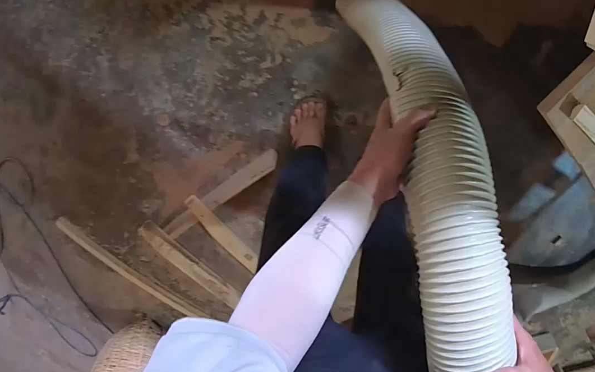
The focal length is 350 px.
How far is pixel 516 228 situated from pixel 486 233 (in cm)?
114.6

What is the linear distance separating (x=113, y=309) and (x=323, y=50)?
169.0 cm

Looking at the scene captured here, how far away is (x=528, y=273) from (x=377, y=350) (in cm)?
146.5

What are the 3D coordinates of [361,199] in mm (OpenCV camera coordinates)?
(77, 16, 410)

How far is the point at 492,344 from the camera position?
1.154 ft

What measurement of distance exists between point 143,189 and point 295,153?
65.6 cm

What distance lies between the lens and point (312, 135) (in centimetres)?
108.0

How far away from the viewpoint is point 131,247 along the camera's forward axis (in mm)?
1438

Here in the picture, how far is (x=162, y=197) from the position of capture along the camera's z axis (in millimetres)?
1303

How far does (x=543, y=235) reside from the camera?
50.60 inches

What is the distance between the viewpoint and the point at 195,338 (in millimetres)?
293

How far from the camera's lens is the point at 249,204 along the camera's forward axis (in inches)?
53.96

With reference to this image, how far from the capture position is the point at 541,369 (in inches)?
13.63

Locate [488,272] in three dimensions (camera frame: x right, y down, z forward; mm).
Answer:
(233, 104, 368)

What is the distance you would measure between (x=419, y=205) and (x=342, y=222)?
3.98 inches

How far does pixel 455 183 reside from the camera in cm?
39.8

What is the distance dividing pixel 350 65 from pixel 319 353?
0.82 m

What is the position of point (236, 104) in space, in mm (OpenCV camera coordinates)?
(-207, -268, 1111)
